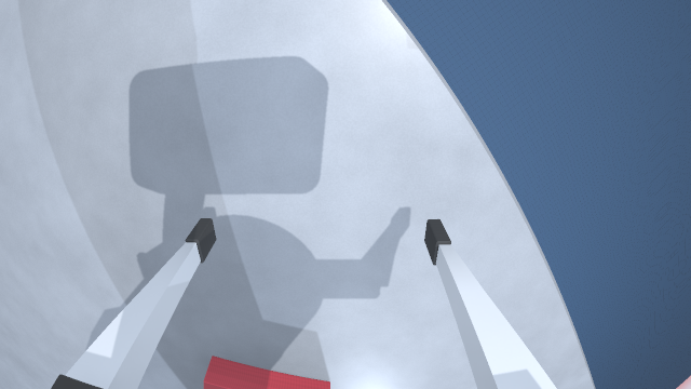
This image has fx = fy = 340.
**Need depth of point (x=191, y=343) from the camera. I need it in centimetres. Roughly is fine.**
It's 20cm away.

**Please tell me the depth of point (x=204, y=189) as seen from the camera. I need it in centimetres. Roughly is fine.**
Around 15cm.

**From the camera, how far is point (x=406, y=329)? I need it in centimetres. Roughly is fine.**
Around 19cm.

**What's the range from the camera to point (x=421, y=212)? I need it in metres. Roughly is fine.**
Estimated at 0.16m.

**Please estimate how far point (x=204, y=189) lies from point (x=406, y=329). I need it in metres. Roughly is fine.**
My estimate is 0.14m.

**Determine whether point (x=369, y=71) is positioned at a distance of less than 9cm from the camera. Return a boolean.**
false

